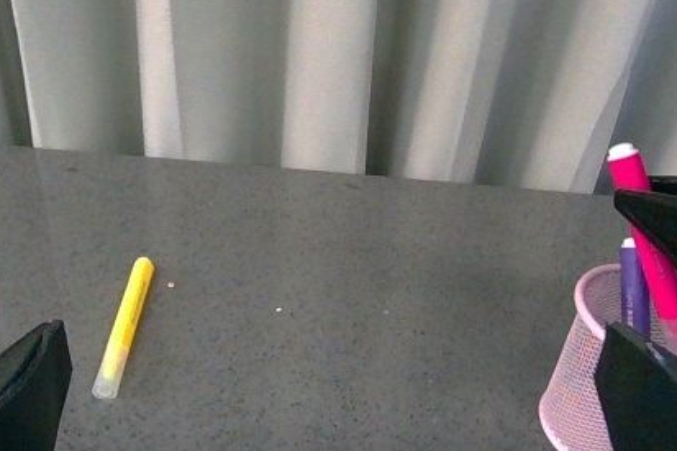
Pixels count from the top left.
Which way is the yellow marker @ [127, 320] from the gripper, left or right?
left
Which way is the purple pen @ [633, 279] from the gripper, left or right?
right
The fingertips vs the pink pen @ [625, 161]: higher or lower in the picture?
lower
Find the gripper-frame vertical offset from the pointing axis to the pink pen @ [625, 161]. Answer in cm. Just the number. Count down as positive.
7.1
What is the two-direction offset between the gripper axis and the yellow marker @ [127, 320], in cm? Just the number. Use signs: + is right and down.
[-10.5, 22.1]
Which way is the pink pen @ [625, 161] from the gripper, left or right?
right
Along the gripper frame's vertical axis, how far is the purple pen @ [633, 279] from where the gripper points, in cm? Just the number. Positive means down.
14.3
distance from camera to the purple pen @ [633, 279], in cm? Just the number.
36.0
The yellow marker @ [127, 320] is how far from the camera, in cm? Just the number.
45.1
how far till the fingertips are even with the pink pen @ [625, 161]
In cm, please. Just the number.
21.5
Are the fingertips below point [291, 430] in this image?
no
